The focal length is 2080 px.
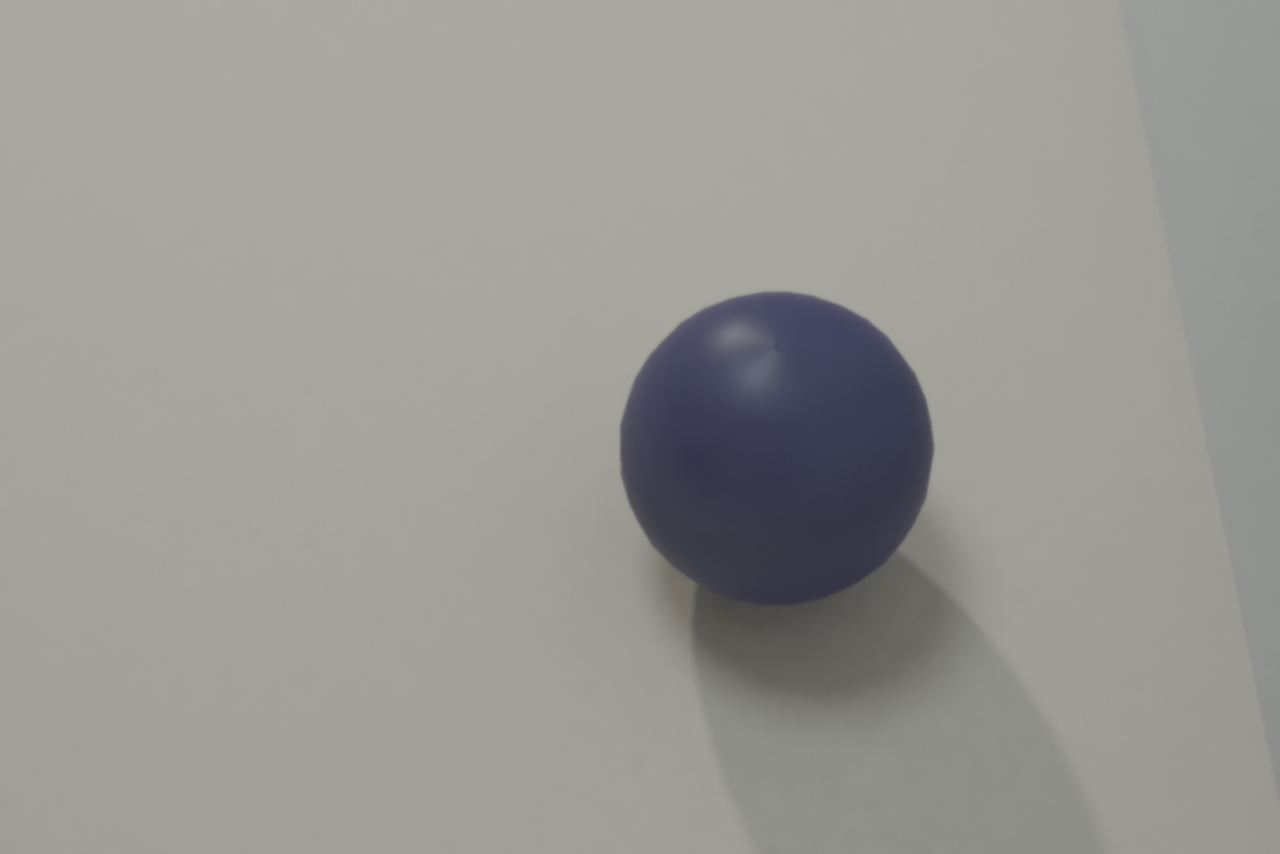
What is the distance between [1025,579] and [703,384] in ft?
0.223

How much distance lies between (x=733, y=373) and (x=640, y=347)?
6.6 centimetres

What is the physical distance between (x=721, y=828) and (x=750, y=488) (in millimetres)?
51

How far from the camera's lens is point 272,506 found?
34.0 centimetres

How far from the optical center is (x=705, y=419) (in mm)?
295

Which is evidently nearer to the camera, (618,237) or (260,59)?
(618,237)

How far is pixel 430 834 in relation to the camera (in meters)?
0.303

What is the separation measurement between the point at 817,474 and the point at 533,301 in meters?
0.091

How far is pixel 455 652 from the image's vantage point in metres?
0.322

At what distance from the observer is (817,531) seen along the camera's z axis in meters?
0.296

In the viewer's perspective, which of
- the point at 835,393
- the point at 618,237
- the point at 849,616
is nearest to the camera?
the point at 835,393

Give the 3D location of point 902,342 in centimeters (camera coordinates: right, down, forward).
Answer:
(4.5, -1.5, 36.0)

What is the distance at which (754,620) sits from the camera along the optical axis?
1.066 feet

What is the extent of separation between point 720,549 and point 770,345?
0.099 feet

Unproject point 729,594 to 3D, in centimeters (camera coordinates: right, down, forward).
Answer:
(1.3, 2.5, 30.9)

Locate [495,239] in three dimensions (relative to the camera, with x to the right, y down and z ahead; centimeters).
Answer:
(-2.6, -3.4, 37.6)

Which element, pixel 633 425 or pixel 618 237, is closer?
pixel 633 425

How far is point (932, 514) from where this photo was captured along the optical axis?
0.337m

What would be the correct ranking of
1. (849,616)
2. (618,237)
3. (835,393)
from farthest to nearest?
(618,237) > (849,616) > (835,393)

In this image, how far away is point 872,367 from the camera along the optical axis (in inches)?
11.80

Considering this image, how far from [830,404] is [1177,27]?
0.118 metres

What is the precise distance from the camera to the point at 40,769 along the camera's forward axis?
0.311 meters

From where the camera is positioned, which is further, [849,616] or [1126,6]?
[1126,6]
